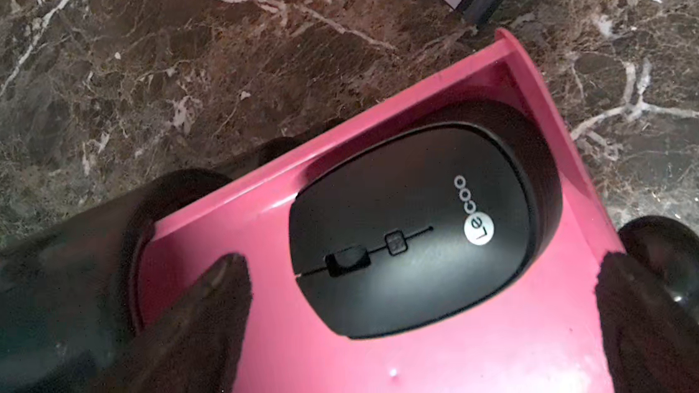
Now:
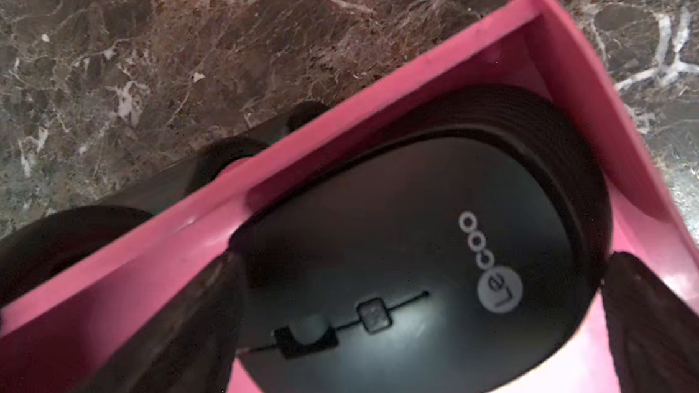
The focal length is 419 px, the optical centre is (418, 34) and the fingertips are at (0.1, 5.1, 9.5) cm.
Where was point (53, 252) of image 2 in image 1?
[176, 196]
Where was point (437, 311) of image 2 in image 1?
[438, 239]
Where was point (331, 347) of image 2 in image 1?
[364, 267]
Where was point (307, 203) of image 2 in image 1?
[351, 168]
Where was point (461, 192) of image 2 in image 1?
[456, 162]
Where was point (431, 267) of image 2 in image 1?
[435, 210]
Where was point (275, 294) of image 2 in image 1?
[326, 231]
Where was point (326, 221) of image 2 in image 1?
[364, 181]
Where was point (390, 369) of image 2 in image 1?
[405, 280]
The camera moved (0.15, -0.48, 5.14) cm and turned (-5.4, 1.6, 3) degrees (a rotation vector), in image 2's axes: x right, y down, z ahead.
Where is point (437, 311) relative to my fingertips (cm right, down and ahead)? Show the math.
Match in image 1: (438, 239)
Lens distortion: small
Without the rotation = (438, 239) rotated by (5.4, -1.6, -3) degrees = (435, 191)
Shift in y = 191 − 311 = -120 px
Pixels from centre = 191 − 34 = 157 px
Depth = (focal length × move down − pixels from centre × move ahead) / shift = (419 × (-0.48) − 157 × 5.14) / (-120) = (-201.12 − 806.98) / (-120) = -1008.1 / (-120) = 8.4 cm
Right of the camera ≈ 0.4 cm
Down from the camera ≈ 5.2 cm
Offset = (right, down, depth) − fingertips = (0.4, 5.2, 8.4) − (0.1, 5.1, 9.5) = (0.3, 0.1, -1.1) cm
Between the fingers? yes
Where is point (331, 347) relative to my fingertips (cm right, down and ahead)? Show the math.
Match in image 1: (364, 267)
Lens distortion: small
Without the rotation = (364, 267) rotated by (5.4, -1.6, -3) degrees = (366, 221)
Shift in y = 221 − 347 = -126 px
Pixels from centre = 221 − 34 = 187 px
Depth = (focal length × move down − pixels from centre × move ahead) / shift = (419 × (-0.48) − 187 × 5.14) / (-126) = (-201.12 − 961.18) / (-126) = -1162.3 / (-126) = 9.2 cm
Right of the camera ≈ -1.9 cm
Down from the camera ≈ 6.4 cm
Offset = (right, down, depth) − fingertips = (-1.9, 6.4, 9.2) − (0.1, 5.1, 9.5) = (-2.0, 1.3, -0.3) cm
Between the fingers? maybe
